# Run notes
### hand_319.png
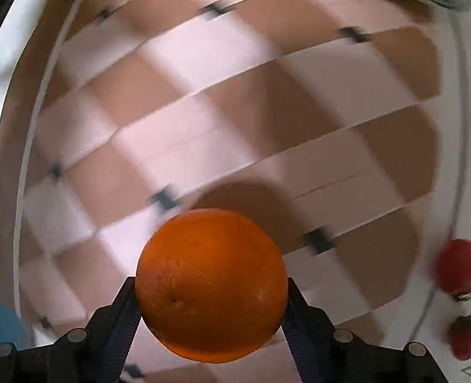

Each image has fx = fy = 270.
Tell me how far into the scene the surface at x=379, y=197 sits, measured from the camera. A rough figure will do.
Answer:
~5 inches
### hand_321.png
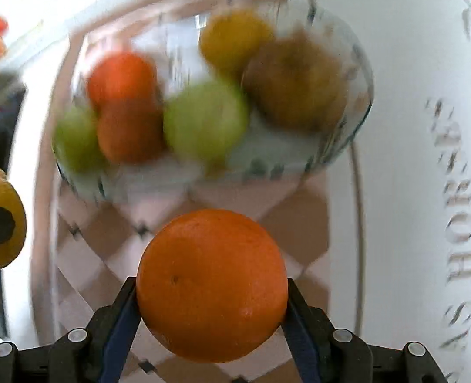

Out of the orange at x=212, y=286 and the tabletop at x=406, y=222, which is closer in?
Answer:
the orange
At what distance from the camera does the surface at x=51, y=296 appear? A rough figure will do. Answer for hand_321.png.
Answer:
~9 inches
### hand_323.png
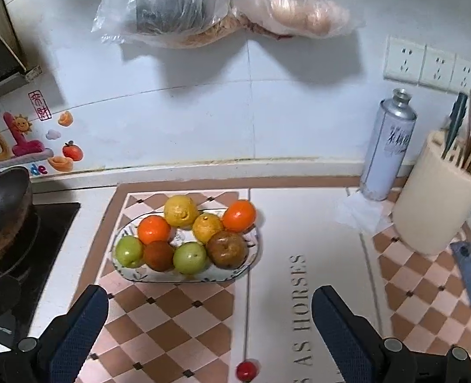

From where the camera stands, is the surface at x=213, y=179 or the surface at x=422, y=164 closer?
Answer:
the surface at x=422, y=164
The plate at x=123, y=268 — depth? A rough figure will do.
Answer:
~17 inches
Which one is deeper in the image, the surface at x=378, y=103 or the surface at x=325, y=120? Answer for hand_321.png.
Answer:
the surface at x=378, y=103
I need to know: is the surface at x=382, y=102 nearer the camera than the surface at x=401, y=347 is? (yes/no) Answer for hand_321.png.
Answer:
no
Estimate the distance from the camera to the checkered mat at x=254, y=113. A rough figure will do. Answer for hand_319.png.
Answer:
~6 inches
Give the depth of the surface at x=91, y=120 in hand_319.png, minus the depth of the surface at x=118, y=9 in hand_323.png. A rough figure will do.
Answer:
-4 inches
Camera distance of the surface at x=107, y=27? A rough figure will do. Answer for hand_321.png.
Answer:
~11 inches
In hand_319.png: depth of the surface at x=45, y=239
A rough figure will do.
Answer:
~7 inches
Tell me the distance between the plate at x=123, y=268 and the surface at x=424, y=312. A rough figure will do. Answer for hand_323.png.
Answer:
~22 inches
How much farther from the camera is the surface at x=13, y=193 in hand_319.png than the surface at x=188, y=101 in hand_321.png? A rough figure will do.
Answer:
1 inch
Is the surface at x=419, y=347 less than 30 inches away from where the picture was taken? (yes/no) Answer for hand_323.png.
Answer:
yes
